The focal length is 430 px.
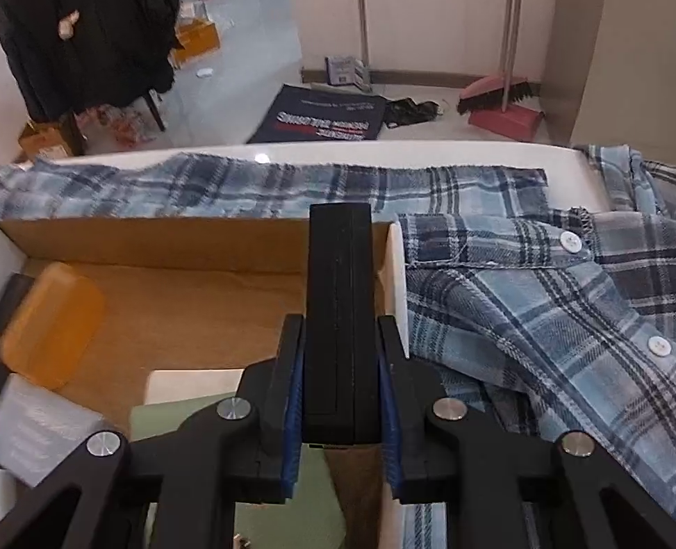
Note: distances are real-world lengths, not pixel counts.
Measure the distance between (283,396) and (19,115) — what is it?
2112 millimetres

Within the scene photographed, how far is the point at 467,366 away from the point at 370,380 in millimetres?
86

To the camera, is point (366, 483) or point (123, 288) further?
point (123, 288)

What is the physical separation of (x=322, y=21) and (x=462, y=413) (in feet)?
5.291

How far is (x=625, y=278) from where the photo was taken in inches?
7.37

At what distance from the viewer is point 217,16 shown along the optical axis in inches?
87.16

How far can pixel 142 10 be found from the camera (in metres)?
1.009

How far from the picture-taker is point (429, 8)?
1.248m

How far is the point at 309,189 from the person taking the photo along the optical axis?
9.75 inches

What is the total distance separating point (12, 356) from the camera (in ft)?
0.504

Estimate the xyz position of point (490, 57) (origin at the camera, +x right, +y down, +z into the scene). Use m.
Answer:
(0.567, -0.780, 1.348)

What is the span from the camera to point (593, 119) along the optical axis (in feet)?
3.287

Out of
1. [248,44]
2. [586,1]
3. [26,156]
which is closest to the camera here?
[586,1]

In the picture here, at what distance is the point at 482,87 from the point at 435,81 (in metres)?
0.269

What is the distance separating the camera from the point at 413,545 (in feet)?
0.455

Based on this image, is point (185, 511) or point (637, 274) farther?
point (637, 274)

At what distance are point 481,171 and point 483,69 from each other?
1427 mm

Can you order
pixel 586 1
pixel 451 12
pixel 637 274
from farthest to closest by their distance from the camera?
1. pixel 451 12
2. pixel 586 1
3. pixel 637 274

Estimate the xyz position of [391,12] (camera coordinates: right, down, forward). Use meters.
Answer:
(0.193, -0.910, 1.288)

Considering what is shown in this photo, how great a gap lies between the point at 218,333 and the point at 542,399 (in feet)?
0.464

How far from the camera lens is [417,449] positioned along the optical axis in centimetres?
7.2

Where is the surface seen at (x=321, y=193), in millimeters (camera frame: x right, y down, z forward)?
(-10, -47, 245)

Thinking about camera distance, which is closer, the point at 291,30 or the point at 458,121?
the point at 458,121
